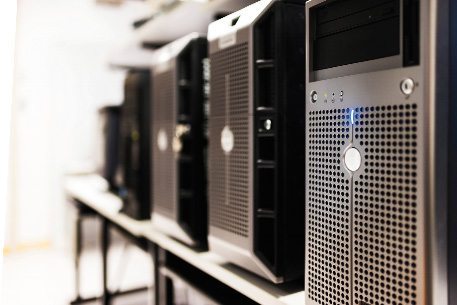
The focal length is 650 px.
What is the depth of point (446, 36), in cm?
85.1
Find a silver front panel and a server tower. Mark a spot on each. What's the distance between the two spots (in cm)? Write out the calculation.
Silver front panel: at (239, 124), depth ≈ 115.0 cm
Server tower: at (180, 141), depth ≈ 137.1 cm
Difference in the image plane ≈ 12.4 cm
Depth difference = 137.1 - 115.0 = 22.1 cm
Straight-line distance = √(difference in the image plane² + depth difference²) = √(12.4² + 22.1²) = 25.3 cm
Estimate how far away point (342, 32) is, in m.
0.964
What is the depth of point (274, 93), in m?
1.103
